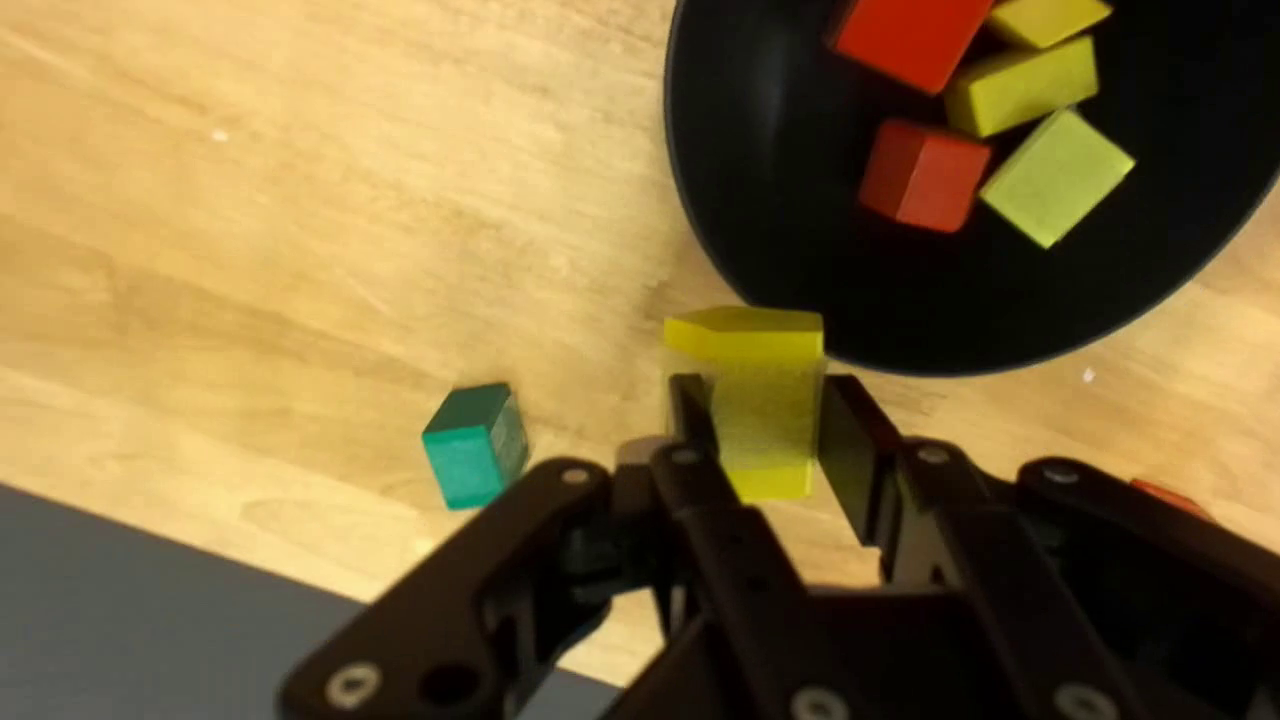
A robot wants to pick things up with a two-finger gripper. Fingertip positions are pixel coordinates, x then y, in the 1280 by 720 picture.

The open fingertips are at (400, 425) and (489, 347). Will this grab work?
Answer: No

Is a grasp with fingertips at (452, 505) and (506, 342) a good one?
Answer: Yes

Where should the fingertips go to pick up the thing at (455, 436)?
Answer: [[485, 507], [489, 346]]

